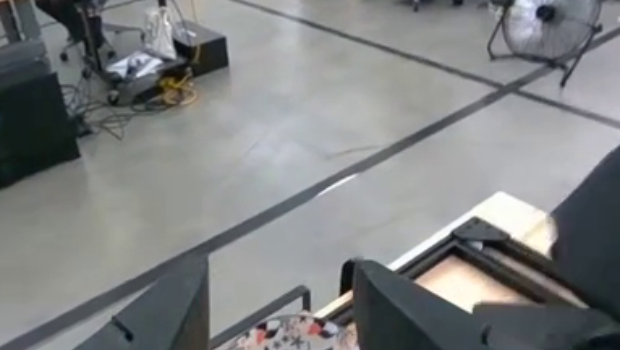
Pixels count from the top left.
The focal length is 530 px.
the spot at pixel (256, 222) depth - 2061 mm
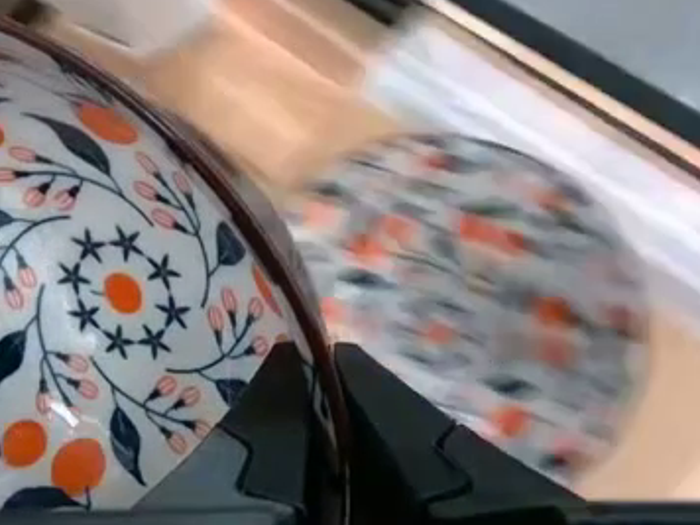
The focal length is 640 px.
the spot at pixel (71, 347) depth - 135 mm
